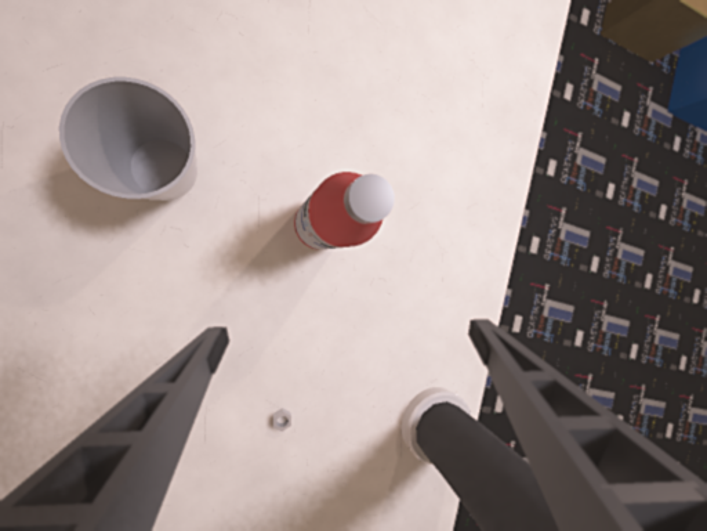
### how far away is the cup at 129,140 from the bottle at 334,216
22.6 centimetres

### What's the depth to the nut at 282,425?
38.5 centimetres

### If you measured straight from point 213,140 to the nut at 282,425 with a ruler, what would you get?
31.6 centimetres

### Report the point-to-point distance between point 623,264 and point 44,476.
206.9 centimetres

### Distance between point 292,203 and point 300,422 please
24.8 centimetres

